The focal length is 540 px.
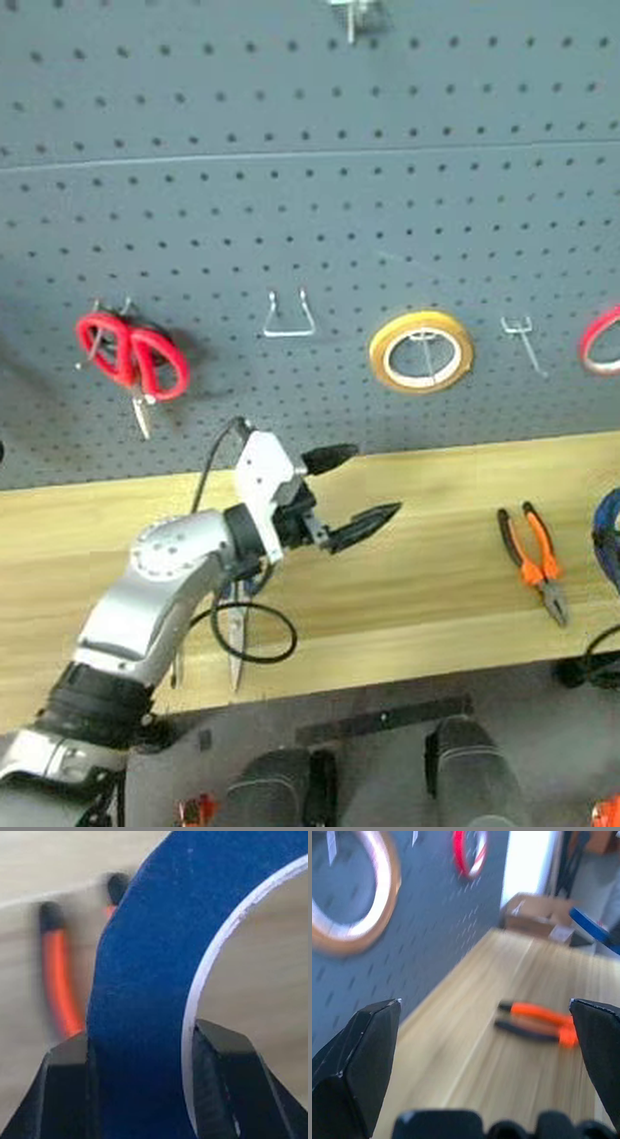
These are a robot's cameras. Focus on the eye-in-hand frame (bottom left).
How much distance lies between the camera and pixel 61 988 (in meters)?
0.239

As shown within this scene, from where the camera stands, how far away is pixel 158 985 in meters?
0.099

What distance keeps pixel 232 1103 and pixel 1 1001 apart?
202mm

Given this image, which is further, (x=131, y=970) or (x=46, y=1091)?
(x=131, y=970)

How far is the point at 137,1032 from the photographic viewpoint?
99 mm

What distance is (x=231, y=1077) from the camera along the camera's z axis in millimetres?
80

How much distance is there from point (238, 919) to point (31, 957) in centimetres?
17.6

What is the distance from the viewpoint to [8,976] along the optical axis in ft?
0.852

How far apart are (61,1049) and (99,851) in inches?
7.75

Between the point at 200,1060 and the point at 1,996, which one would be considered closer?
the point at 200,1060

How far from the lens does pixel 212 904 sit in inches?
3.94

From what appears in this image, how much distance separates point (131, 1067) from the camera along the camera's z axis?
9.8 cm

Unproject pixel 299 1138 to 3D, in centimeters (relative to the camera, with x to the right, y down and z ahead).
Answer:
(1.9, 2.0, 7.1)

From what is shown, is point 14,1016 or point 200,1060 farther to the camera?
point 14,1016

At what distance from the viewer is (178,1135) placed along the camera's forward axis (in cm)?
9.8

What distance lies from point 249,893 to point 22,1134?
60 mm

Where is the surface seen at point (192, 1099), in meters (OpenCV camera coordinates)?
(0.007, 0.021, 0.099)

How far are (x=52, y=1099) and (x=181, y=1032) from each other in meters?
0.033

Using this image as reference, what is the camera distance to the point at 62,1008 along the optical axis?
238 millimetres

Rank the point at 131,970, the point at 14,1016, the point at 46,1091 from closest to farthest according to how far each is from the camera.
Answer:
the point at 46,1091
the point at 131,970
the point at 14,1016

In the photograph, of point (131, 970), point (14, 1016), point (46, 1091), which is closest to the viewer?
point (46, 1091)

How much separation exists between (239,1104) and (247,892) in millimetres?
43

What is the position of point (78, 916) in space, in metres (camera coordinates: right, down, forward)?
(-0.037, -0.033, 0.261)
